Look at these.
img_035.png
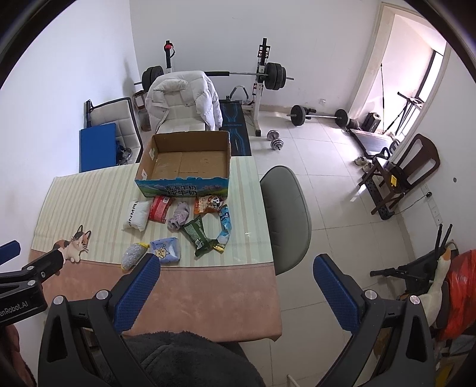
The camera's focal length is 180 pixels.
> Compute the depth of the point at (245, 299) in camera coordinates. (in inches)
19.7in
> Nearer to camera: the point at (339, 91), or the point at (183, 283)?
the point at (183, 283)
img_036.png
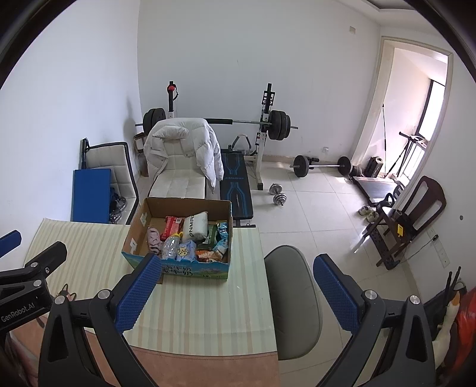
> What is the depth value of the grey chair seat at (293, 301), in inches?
18.1in
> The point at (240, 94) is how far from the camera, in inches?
70.8in
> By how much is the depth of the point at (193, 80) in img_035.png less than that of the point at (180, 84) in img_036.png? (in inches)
18.5in
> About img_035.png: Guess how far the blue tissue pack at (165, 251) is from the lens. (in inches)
20.9in
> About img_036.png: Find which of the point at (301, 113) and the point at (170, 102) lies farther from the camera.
the point at (301, 113)
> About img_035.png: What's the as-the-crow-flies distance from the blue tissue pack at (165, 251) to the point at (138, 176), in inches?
11.5in
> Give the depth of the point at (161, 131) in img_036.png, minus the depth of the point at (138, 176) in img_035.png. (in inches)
24.5in
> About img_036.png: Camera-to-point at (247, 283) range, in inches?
21.8in
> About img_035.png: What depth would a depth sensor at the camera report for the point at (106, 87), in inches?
42.4in
